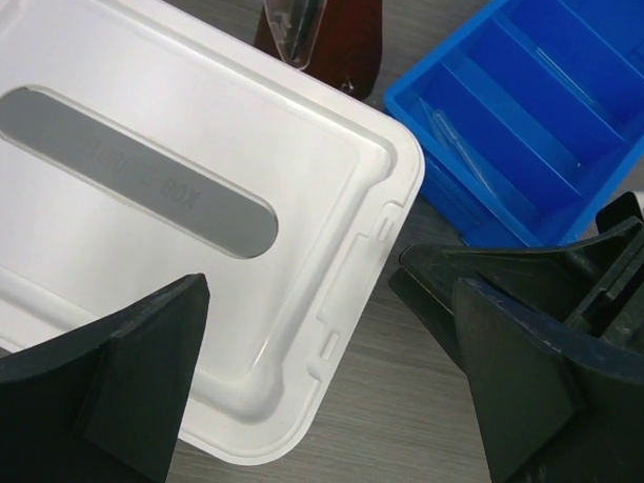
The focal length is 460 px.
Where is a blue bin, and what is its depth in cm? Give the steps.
Position in the image: (551, 87)
Endpoints: (481, 11), (625, 174)
Size in the image = sqrt((625 - 481)^2 + (174 - 11)^2) = 217 px
Actual size ≈ 19.7 cm
Depth = focal length * actual size / size in the image = 460 * 19.7 / 217 = 41.8 cm
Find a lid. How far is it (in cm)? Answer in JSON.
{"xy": [124, 157], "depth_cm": 25.6}
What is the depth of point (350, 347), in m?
0.40
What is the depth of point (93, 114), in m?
0.26
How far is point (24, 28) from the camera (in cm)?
26.4
